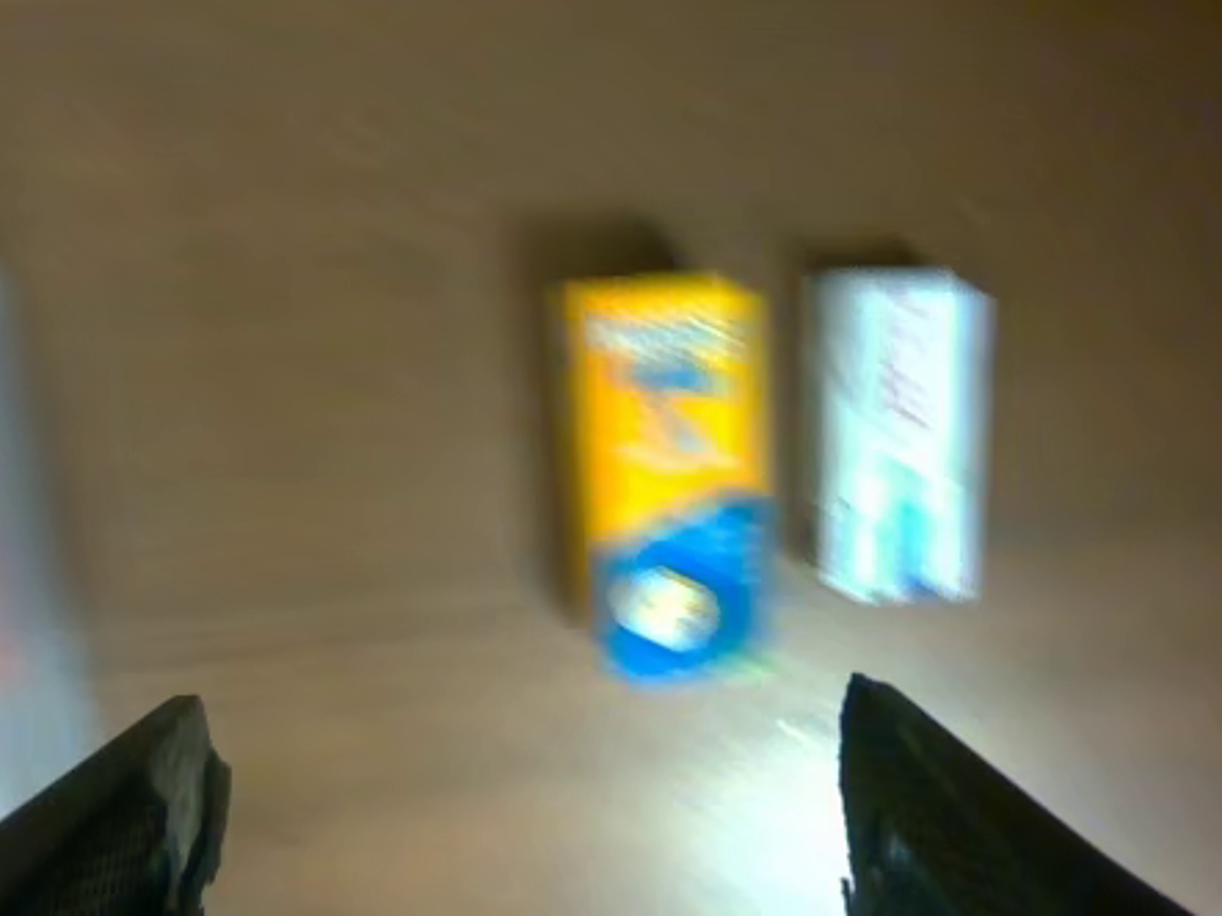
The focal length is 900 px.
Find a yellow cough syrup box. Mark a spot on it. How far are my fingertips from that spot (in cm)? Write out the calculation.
Where the fingertips would meet: pixel (486, 745), depth ≈ 9.5 cm
Yellow cough syrup box: pixel (671, 498), depth ≈ 31.6 cm
Forward = object depth - fingertip depth = 31.6 - 9.5 = 22.1 cm
Right of the fingertips ≈ 6.5 cm
Down from the fingertips ≈ -0.6 cm
Distance = √(forward² + right² + down²) = √(22.1² + 6.5² + (-0.6)²) = 23.0 cm
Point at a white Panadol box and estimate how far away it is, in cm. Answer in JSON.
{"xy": [903, 321], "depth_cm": 33.6}
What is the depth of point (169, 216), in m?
0.329
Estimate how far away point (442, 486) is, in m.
0.350
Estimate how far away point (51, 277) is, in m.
0.328
